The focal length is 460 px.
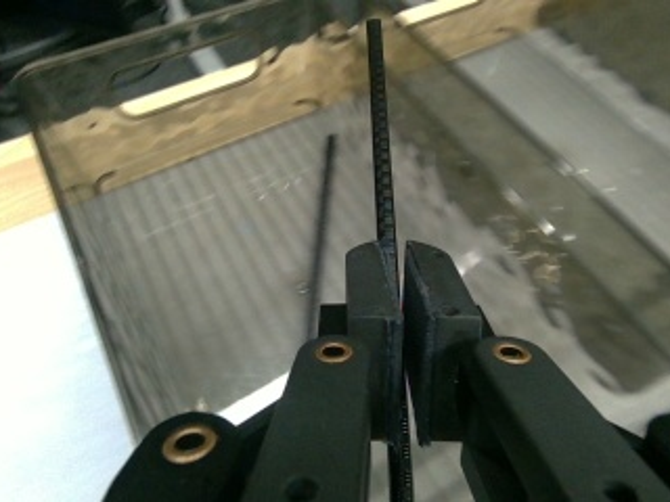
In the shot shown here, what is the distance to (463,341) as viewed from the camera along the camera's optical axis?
7.7 cm

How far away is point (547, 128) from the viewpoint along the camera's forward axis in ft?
0.986

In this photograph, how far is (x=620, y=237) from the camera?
17.1cm

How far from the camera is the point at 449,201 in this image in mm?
253

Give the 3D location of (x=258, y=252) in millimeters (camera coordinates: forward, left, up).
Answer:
(251, 42, -1)

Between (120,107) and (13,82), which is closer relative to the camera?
(13,82)

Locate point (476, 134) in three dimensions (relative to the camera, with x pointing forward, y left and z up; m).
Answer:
(0.218, -0.069, 0.056)

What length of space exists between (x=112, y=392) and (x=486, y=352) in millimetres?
201

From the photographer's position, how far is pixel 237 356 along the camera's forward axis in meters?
0.222

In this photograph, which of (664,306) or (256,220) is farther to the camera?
(256,220)

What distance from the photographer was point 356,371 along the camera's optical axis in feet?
0.222

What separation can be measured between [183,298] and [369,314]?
0.590 feet

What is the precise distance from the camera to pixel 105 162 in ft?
0.896

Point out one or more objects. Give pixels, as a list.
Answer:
- thin black chopstick (377, 126)

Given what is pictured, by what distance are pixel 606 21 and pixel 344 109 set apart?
188 millimetres

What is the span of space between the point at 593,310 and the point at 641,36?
198 millimetres

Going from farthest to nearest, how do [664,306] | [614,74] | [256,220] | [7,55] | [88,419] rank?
[7,55], [614,74], [256,220], [88,419], [664,306]

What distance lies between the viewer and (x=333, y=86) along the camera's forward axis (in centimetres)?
30.0
